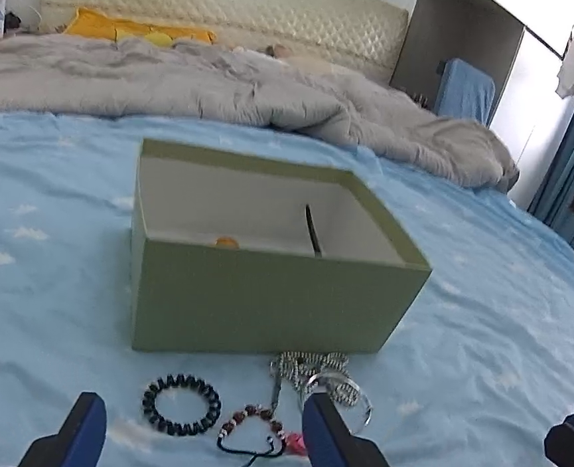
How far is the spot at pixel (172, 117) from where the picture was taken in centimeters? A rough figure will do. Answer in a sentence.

I'd say 74 cm.

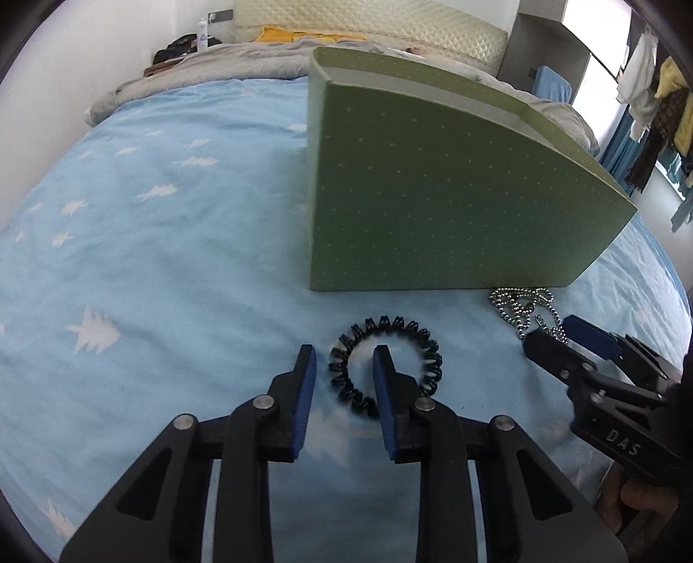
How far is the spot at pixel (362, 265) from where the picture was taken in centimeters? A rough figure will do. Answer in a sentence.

I'd say 13 cm.

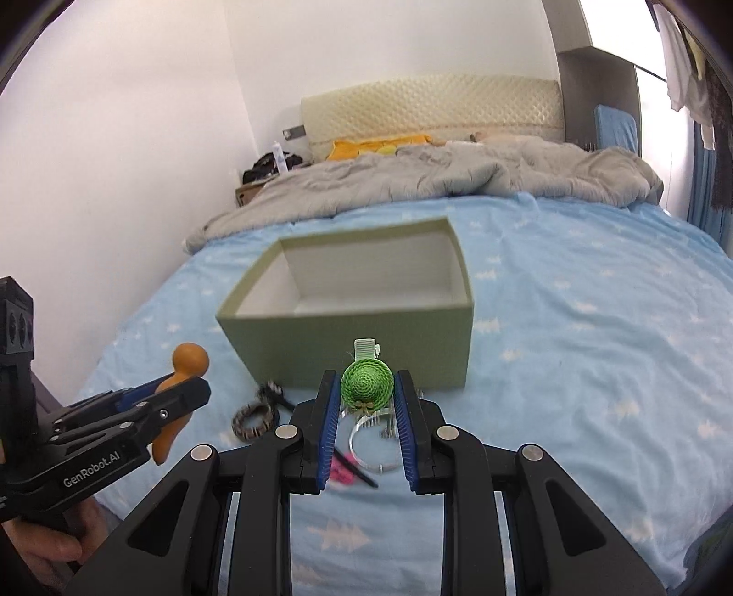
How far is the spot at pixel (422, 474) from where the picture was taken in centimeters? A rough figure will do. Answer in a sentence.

I'd say 6 cm.

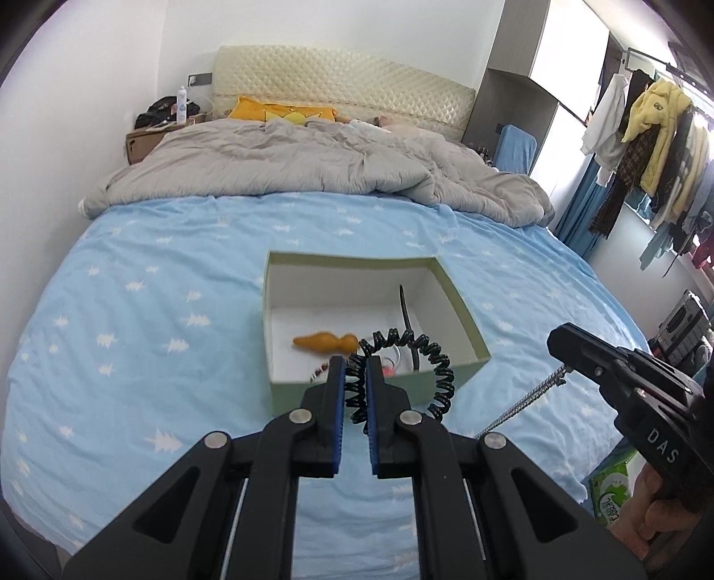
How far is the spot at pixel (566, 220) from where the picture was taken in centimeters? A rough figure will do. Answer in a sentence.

I'd say 186 cm.

